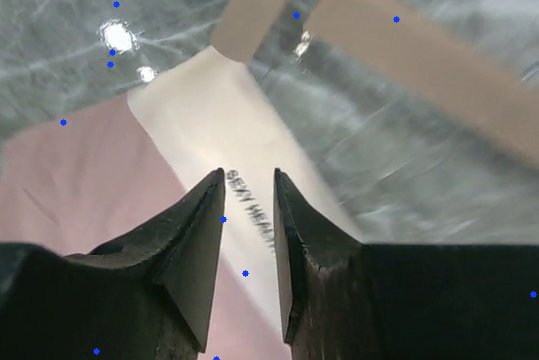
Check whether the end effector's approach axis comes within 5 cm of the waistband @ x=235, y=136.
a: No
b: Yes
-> a
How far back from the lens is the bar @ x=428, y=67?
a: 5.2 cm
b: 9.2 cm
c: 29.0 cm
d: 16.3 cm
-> d
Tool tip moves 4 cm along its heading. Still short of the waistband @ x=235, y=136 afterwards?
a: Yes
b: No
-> a
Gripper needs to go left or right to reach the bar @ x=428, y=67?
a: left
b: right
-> b
